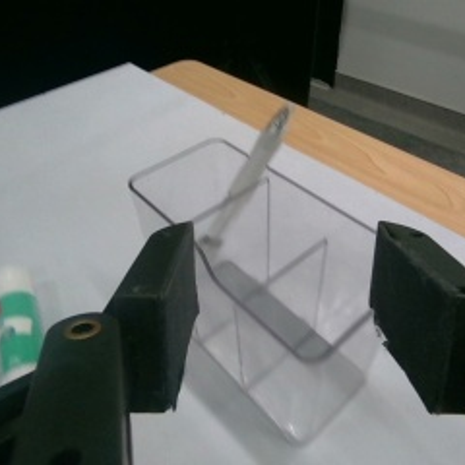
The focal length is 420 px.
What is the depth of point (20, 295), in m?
0.261
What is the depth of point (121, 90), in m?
0.517
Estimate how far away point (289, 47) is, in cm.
134.1
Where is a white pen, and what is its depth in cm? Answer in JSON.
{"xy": [270, 140], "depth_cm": 20.2}
